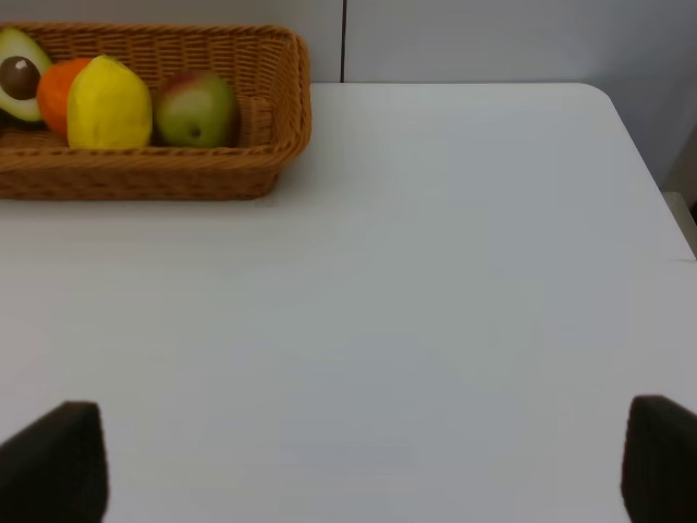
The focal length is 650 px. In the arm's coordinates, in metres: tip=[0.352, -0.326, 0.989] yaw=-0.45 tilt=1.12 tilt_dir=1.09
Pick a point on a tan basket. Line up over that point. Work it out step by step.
Tan basket: pixel (162, 175)
Where the gripper would land: below the image
Offset right in the image ≈ -0.133 m
Offset up in the image ≈ 0.344 m
Image right, in the arm's axes = (cos(yaw), sin(yaw)) = (cos(-0.45), sin(-0.45)) = (0.900, -0.435)
Image up, in the arm's axes = (-sin(yaw), cos(yaw)) = (0.435, 0.900)
Move = offset right × image right + offset up × image up = -0.133 × (0.900, -0.435) + 0.344 × (0.435, 0.900) = (0.030, 0.367) m
Target = tip + move = (0.352, -0.326) + (0.030, 0.367) = (0.382, 0.041) m
Distance to move = √(0.030² + 0.367²) = 0.368 m
Lined up already (within 0.02 m)? 0.368 ≥ 0.02, so no
